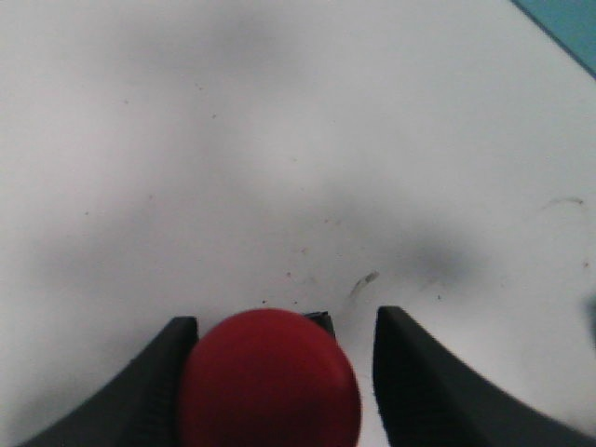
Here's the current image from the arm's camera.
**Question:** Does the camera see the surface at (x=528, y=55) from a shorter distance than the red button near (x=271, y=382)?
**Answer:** no

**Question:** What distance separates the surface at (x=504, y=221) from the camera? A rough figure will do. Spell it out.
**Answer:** one hundred seventy-five millimetres

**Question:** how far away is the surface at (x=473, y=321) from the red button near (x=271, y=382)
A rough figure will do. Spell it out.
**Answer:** one hundred thirteen millimetres

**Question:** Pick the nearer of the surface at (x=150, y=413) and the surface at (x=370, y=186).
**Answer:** the surface at (x=150, y=413)

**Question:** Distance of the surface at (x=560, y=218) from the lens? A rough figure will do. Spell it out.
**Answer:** one hundred seventy-three millimetres

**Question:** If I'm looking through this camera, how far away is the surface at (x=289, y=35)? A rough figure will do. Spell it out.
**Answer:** one hundred ninety-three millimetres

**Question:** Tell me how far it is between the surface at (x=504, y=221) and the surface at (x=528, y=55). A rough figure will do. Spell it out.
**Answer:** sixty-eight millimetres

